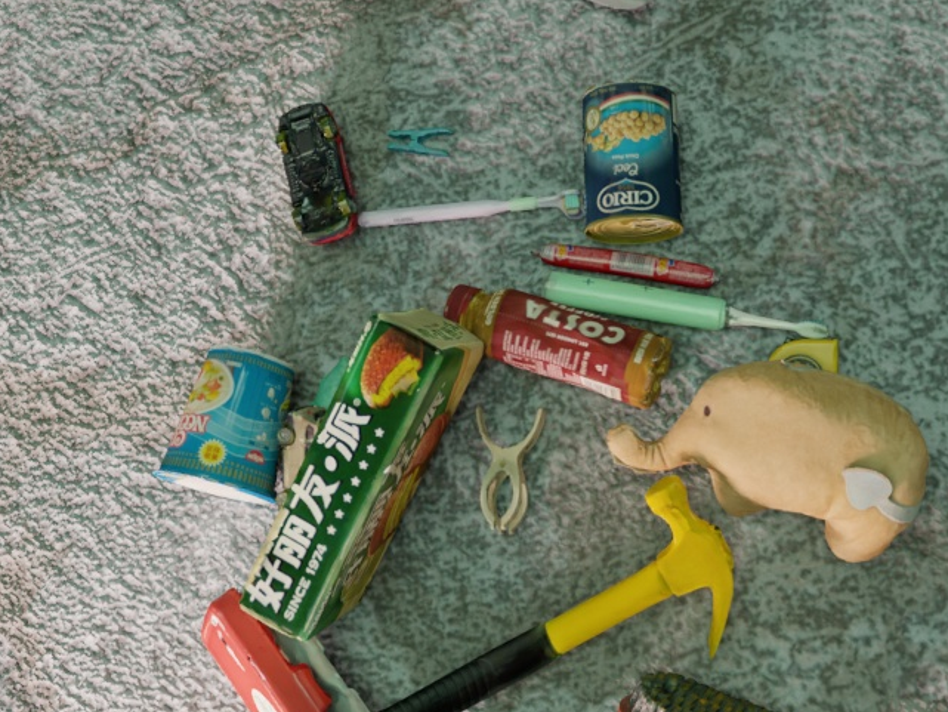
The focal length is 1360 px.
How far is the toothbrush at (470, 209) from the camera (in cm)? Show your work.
Edges: (358, 214), (582, 202)
Actual size parallel to the image plane ≈ 18.1 cm
Apparent size = √((582 - 358)² + (214 - 202)²) = 224 px
Depth = focal length × actual size / apparent size = 1360 × 18.1 / 224 = 109.9 cm
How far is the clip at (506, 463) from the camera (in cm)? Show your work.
Edges: (543, 408), (499, 533)
Actual size parallel to the image plane ≈ 10.2 cm
Apparent size = √((543 - 499)² + (533 - 408)²) = 133 px
Depth = focal length × actual size / apparent size = 1360 × 10.2 / 133 = 104.3 cm
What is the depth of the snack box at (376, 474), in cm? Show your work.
Edges: (439, 314), (280, 632)
Actual size parallel to the image plane ≈ 26.2 cm
Apparent size = √((439 - 280)² + (632 - 314)²) = 356 px
Depth = focal length × actual size / apparent size = 1360 × 26.2 / 356 = 100.1 cm
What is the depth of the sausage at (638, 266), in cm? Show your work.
Edges: (538, 251), (716, 279)
Actual size parallel to the image plane ≈ 14.1 cm
Apparent size = √((716 - 538)² + (279 - 251)²) = 180 px
Depth = focal length × actual size / apparent size = 1360 × 14.1 / 180 = 106.5 cm
